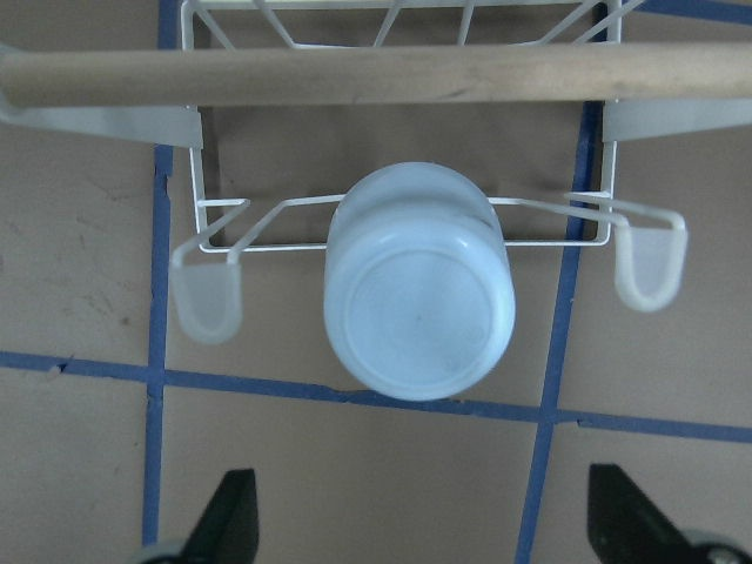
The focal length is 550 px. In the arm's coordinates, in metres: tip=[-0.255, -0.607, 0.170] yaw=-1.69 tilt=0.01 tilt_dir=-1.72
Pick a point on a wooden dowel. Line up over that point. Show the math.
Wooden dowel: pixel (484, 73)
Going straight down, the gripper lands at: (397, 347)
Error right in the picture ≈ 0.017 m
Error up in the picture ≈ 0.111 m
Picture right, in the arm's axes = (cos(yaw), sin(yaw)) = (cos(-1.69), sin(-1.69)) = (-0.119, -0.993)
Picture up, in the arm's axes = (-sin(yaw), cos(yaw)) = (0.993, -0.119)
Move = error right × picture right + error up × picture up = 0.017 × (-0.119, -0.993) + 0.111 × (0.993, -0.119) = (0.108, -0.030) m
New position = tip + move = (-0.255, -0.607) + (0.108, -0.030) = (-0.147, -0.637) m
Distance to move = √(0.108² + (-0.030)²) = 0.112 m
Lined up before the move (within 0.02 m)? 0.112 ≥ 0.02, so no
